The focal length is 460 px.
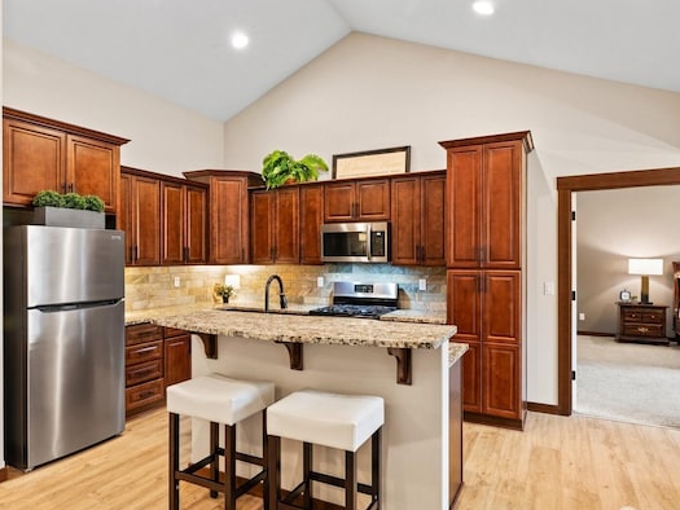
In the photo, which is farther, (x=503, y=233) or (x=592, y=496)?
(x=503, y=233)

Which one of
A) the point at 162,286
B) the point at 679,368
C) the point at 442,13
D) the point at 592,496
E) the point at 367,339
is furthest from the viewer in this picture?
the point at 679,368

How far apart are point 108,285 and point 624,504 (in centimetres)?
365

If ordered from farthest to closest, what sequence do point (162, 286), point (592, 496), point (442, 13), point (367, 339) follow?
point (162, 286) → point (442, 13) → point (592, 496) → point (367, 339)

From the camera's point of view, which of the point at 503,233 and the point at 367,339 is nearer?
the point at 367,339

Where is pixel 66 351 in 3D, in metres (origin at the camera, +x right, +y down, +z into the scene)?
(-1.89, 0.67, 3.08)

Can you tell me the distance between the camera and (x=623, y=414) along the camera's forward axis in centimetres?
424

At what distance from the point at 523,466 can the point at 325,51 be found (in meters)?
4.58

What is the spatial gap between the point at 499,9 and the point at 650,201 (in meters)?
6.00

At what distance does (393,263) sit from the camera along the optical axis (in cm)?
464

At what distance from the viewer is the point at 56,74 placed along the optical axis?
3.98m

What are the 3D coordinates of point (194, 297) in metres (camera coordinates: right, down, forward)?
(-1.73, 0.50, 5.38)

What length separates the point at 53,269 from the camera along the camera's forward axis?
300cm

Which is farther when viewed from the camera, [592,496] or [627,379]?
[627,379]

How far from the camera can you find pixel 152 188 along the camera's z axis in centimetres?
447

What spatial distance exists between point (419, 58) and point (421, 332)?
352 cm

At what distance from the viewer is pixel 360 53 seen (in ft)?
16.8

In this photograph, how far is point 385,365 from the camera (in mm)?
2326

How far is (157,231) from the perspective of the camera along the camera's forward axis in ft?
14.8

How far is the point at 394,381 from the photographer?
7.57 feet

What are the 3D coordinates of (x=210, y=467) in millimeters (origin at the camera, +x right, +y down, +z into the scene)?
(-790, 1297, 2746)

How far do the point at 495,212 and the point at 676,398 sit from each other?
9.39 feet

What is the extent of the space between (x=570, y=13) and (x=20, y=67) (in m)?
4.22
